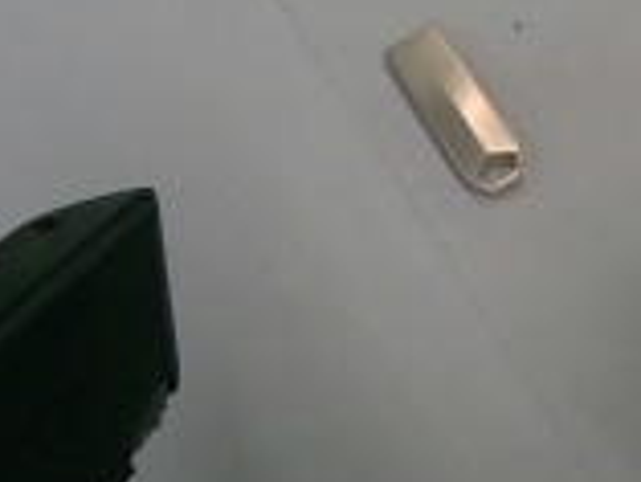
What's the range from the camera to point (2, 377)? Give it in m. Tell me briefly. Looks like 0.071 m.
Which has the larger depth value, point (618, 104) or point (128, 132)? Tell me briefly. Point (128, 132).
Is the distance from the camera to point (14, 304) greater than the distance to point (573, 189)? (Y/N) N
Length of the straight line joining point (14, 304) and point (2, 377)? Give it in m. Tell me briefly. About 0.006 m apart.
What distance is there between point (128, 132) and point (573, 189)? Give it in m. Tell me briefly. 0.094 m or so.
